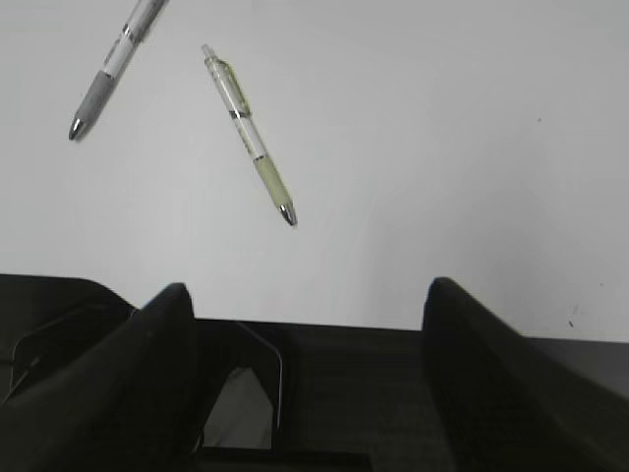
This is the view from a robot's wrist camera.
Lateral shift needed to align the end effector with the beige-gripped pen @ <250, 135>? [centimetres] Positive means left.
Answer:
4.0
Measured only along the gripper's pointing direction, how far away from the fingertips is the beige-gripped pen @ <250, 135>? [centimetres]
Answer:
23.9
